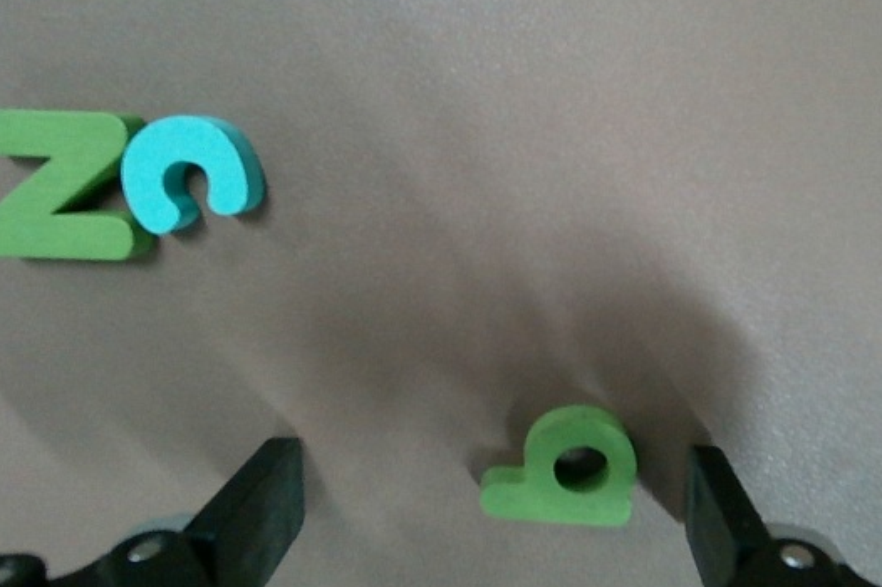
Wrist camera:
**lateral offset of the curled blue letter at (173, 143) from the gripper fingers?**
61 mm to the left.

